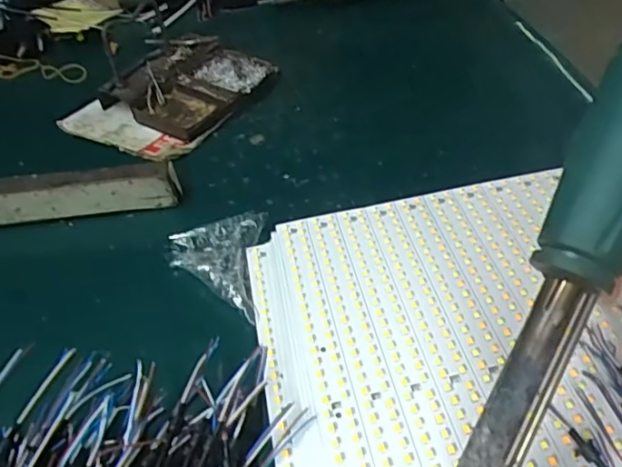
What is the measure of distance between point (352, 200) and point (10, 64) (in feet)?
1.236

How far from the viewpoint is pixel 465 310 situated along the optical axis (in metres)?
0.282

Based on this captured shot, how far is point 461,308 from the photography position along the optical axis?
28.3 centimetres

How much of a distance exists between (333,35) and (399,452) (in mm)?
399

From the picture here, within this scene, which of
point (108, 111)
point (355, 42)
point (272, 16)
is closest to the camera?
point (108, 111)

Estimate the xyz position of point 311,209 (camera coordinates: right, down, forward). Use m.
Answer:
(0.001, -0.016, 0.372)

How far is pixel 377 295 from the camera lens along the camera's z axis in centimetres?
29.6

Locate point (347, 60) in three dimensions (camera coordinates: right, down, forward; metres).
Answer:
(0.032, -0.153, 0.503)

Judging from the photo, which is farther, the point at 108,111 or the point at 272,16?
the point at 272,16

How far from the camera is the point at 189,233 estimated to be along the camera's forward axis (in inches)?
13.83

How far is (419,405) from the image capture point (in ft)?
0.814

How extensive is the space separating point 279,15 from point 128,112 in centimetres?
20.2

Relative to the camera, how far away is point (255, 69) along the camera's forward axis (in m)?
0.479

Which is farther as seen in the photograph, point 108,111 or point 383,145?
point 108,111

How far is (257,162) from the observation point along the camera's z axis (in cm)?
41.6

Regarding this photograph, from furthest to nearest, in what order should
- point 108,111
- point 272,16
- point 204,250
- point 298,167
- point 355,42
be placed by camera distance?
point 272,16 > point 355,42 > point 108,111 > point 298,167 > point 204,250

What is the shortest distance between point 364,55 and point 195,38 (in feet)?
0.492

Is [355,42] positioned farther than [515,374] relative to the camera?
Yes

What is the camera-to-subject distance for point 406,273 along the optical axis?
30.4 cm

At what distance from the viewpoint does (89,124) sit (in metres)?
0.465

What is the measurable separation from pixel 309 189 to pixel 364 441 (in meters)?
0.188

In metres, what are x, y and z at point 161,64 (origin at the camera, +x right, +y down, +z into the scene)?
(-0.126, -0.143, 0.482)

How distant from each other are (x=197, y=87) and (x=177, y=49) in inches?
1.88
